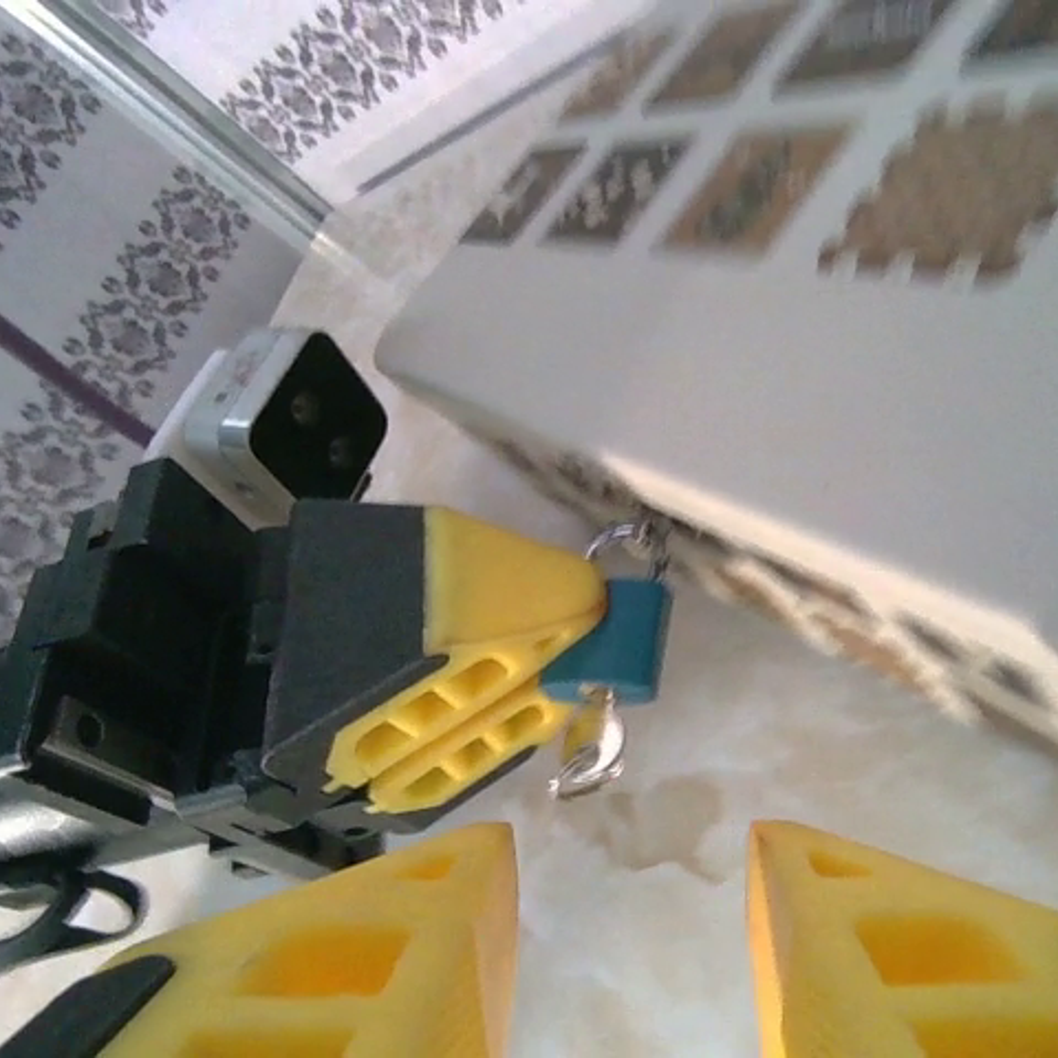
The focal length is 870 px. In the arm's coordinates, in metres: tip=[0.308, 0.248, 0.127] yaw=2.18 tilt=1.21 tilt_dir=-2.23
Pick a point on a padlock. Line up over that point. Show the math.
Padlock: pixel (631, 635)
Spot straight below the gripper: (731, 903)
Gap right in the picture ≈ -0.036 m
Gap up in the picture ≈ 0.063 m
Picture right, in the arm's axes = (cos(yaw), sin(yaw)) = (cos(2.18), sin(2.18)) = (-0.572, 0.820)
Picture up, in the arm's axes = (-sin(yaw), cos(yaw)) = (-0.820, -0.572)
Move = gap right × picture right + gap up × picture up = -0.036 × (-0.572, 0.820) + 0.063 × (-0.820, -0.572) = (-0.031, -0.066) m
Goal = tip + move = (0.308, 0.248) + (-0.031, -0.066) = (0.277, 0.182) m
Length of the move = √((-0.031)² + (-0.066)²) = 0.073 m
Lined up already (within 0.02 m)? 0.073 ≥ 0.02, so no
